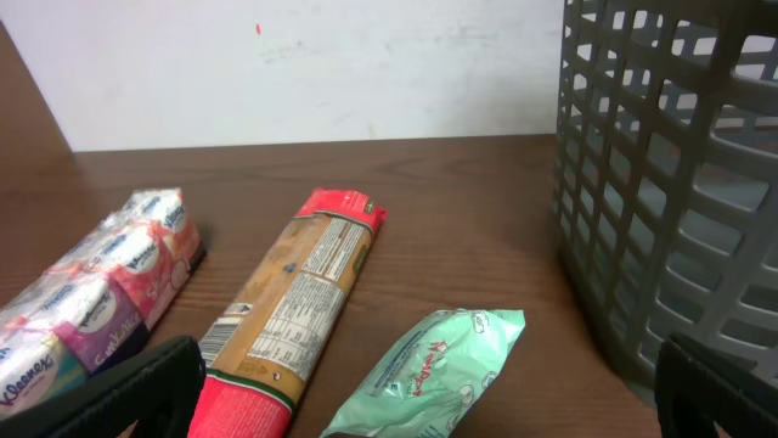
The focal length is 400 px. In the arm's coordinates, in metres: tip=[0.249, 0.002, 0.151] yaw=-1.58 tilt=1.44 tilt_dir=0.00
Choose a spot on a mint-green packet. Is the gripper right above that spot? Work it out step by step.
Mint-green packet: at (430, 377)
Spot straight below the gripper: below the picture
Gap right in the picture: about 0.017 m
Gap up in the picture: about 0.074 m
Picture right, in the arm's axes = (cos(yaw), sin(yaw)) = (cos(-1.58), sin(-1.58)) = (-0.009, -1.000)
Picture up, in the arm's axes = (-sin(yaw), cos(yaw)) = (1.000, -0.009)
Move = gap right * picture right + gap up * picture up = 0.017 * (-0.009, -1.000) + 0.074 * (1.000, -0.009) = (0.074, -0.018) m
Goal = tip + move = (0.249, 0.002) + (0.074, -0.018) = (0.323, -0.016) m
Distance to move = sqrt(0.074^2 + (-0.018)^2) = 0.076 m
Lined up (within 0.02 m)? 0.076 >= 0.02, so no
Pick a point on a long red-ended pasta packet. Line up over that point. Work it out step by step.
Long red-ended pasta packet: at (263, 341)
Spot straight below the gripper: below the picture
Gap right in the picture: about -0.093 m
Gap up in the picture: about 0.115 m
Picture right, in the arm's axes = (cos(yaw), sin(yaw)) = (cos(-1.58), sin(-1.58)) = (-0.009, -1.000)
Picture up, in the arm's axes = (-sin(yaw), cos(yaw)) = (1.000, -0.009)
Move = gap right * picture right + gap up * picture up = -0.093 * (-0.009, -1.000) + 0.115 * (1.000, -0.009) = (0.116, 0.092) m
Goal = tip + move = (0.249, 0.002) + (0.116, 0.092) = (0.365, 0.094) m
Distance to move = sqrt(0.116^2 + 0.092^2) = 0.148 m
Lined up already (within 0.02 m)? 0.148 >= 0.02, so no
